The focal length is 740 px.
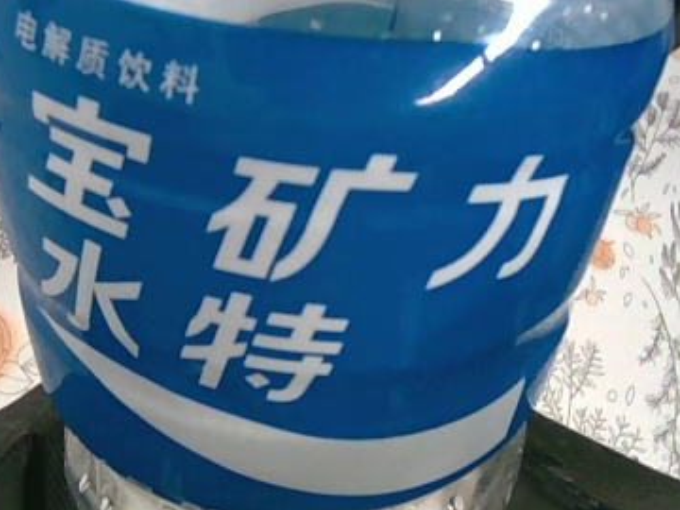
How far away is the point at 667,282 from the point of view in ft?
1.489

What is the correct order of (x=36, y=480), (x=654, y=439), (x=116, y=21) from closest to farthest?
(x=116, y=21), (x=36, y=480), (x=654, y=439)

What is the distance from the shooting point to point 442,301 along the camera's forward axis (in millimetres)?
55

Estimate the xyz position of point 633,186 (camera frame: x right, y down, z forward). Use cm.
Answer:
(17.9, -4.2, 47.1)

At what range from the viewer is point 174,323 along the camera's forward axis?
0.055 metres

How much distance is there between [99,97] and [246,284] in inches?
0.65

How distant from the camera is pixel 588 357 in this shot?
0.421 meters

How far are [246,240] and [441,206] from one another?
0.044 feet

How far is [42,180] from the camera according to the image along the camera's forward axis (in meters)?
0.054

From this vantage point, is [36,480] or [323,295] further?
[36,480]

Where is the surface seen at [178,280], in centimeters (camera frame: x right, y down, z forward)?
(-1.2, 0.2, 5.3)

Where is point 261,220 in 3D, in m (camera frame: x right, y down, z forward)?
(-0.005, -0.002, 0.051)

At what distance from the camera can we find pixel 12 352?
332mm

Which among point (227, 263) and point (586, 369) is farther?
point (586, 369)

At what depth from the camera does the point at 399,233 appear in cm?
5.2

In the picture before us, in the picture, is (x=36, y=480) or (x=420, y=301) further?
(x=36, y=480)

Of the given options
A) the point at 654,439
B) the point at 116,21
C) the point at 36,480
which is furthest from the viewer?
the point at 654,439

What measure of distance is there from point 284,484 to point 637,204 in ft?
1.466

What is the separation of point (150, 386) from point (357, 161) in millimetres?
26

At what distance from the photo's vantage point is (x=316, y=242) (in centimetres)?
5.1

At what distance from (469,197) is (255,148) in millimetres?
15

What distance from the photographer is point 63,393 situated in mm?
69

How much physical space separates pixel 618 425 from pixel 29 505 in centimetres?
37.7
